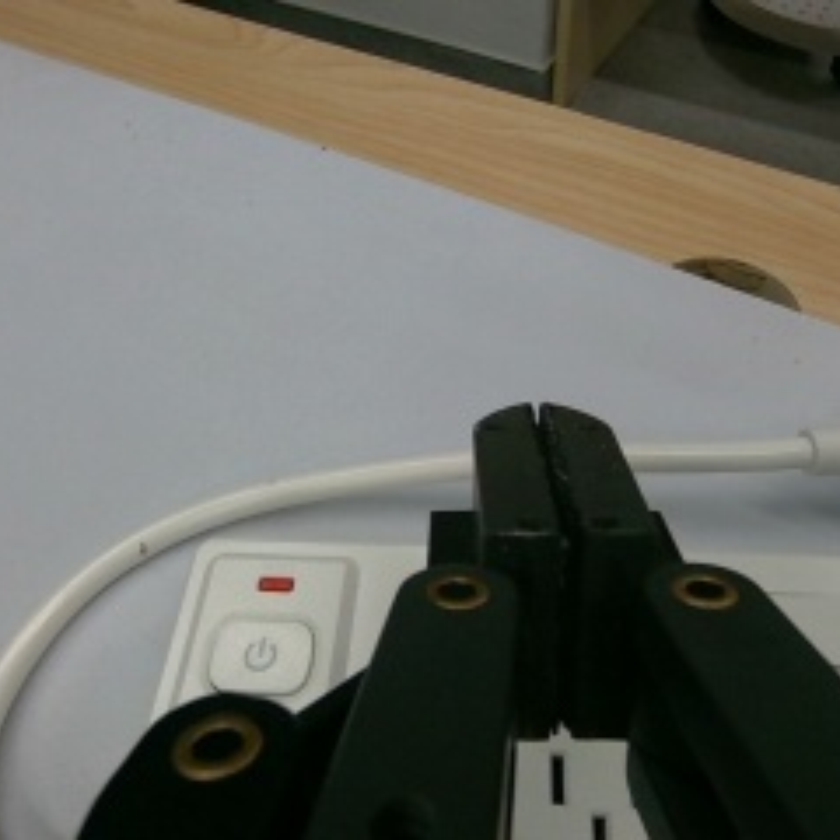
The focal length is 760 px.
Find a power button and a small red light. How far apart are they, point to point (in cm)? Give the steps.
Power button: pixel (264, 649), depth ≈ 13.4 cm
Small red light: pixel (274, 586), depth ≈ 14.1 cm
Gap in the image plane ≈ 1.0 cm
Depth gap = 14.1 - 13.4 = 0.7 cm
Total distance = sqrt(gap in the image plane^2 + depth gap^2) = sqrt(1.0^2 + 0.7^2) = 1.2 cm
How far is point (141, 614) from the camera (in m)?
0.165
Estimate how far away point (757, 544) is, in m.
0.174
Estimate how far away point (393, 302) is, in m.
0.225
